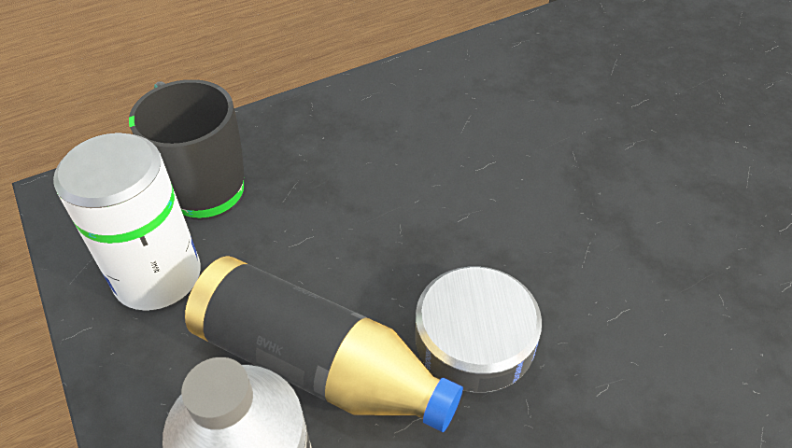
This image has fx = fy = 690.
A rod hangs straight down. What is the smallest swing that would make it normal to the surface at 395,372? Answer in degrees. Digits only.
26
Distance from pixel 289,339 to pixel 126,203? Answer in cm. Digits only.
13.1
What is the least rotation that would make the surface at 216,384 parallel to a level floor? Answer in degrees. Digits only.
0
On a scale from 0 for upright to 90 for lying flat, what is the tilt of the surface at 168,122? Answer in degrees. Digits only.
3
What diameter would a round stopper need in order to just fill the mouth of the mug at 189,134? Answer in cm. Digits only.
7.0
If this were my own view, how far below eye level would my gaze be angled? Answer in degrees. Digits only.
50
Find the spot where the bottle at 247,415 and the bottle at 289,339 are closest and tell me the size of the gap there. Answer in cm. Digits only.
2.7
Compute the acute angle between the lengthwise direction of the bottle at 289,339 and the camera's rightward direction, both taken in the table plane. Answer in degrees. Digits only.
28
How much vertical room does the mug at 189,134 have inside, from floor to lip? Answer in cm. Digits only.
8.0
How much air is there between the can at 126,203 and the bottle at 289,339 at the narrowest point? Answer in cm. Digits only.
3.3
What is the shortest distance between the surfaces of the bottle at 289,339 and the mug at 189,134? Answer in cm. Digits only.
7.4
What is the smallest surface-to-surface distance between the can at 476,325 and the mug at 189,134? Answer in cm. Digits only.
18.2
